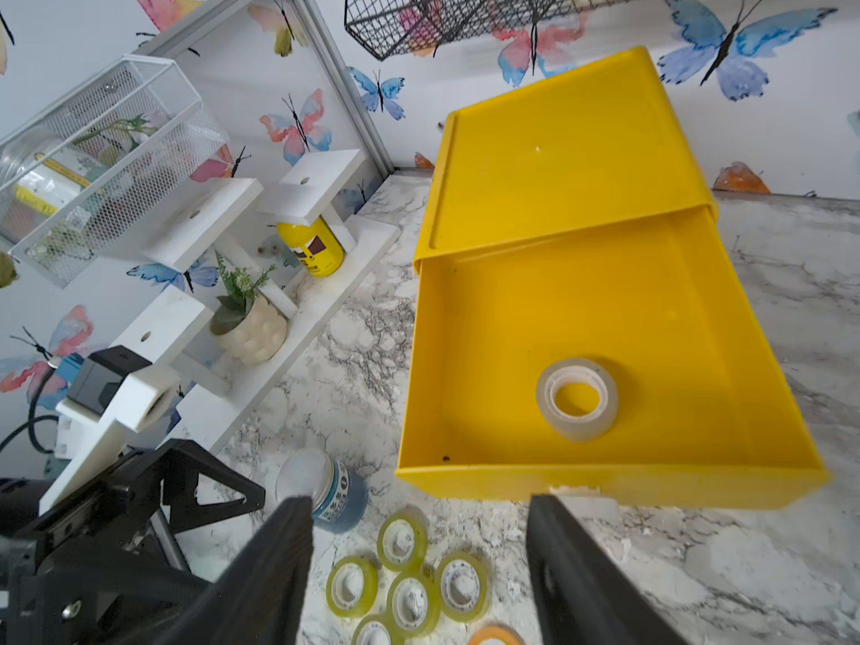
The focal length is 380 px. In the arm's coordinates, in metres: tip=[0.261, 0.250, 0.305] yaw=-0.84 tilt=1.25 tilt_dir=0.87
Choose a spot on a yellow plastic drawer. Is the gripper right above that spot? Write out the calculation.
Yellow plastic drawer: pixel (610, 284)
Where the gripper would land: (561, 634)
Error right in the image ≈ 0.100 m
Error up in the image ≈ 0.173 m
Image right, in the arm's axes = (cos(yaw), sin(yaw)) = (cos(-0.84), sin(-0.84)) = (0.667, -0.745)
Image up, in the arm's axes = (-sin(yaw), cos(yaw)) = (0.745, 0.667)
Move = error right × image right + error up × image up = 0.100 × (0.667, -0.745) + 0.173 × (0.745, 0.667) = (0.196, 0.041) m
Goal = tip + move = (0.261, 0.250) + (0.196, 0.041) = (0.457, 0.291) m
Length of the move = √(0.196² + 0.041²) = 0.200 m
Lined up (within 0.02 m)? 0.200 ≥ 0.02, so no
